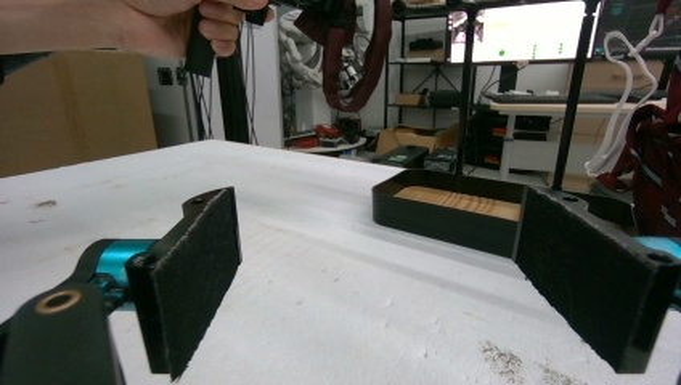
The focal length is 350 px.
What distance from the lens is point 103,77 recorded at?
64.80 inches

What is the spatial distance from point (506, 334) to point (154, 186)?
1.373 feet

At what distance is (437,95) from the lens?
295.7 centimetres

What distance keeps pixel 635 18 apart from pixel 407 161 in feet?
3.492

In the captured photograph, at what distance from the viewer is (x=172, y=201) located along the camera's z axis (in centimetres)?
38.7

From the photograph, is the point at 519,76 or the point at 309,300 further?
the point at 519,76

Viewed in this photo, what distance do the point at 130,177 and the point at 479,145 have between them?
263.6cm

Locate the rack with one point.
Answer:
(450, 199)

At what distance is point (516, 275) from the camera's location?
0.780 ft

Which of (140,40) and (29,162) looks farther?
(29,162)

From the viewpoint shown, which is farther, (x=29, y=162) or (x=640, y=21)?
(x=29, y=162)

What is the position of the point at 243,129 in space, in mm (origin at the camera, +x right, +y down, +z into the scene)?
(-412, -266, 1479)

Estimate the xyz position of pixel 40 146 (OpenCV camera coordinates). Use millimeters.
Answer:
(-1320, -199, 1526)

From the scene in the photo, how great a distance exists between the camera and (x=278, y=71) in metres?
2.456

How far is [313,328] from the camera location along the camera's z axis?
19.4 centimetres

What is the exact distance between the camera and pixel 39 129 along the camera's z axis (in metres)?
1.508

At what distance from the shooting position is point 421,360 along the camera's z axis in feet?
0.561

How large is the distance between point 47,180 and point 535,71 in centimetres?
305.0
